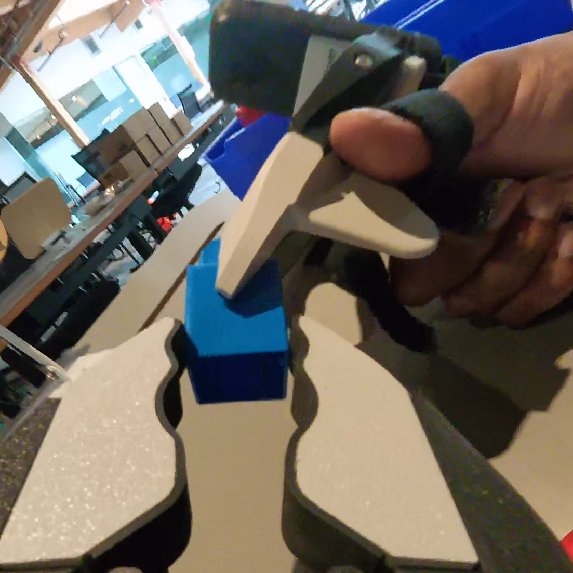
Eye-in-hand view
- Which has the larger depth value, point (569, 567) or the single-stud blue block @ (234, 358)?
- The single-stud blue block @ (234, 358).
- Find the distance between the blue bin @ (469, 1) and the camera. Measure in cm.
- 32.2 centimetres.
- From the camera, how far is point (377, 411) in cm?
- 9.1 centimetres.
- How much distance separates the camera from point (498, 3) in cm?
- 32.1 centimetres.
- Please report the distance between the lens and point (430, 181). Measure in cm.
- 15.0 centimetres.
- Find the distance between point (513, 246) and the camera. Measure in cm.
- 17.4 centimetres.
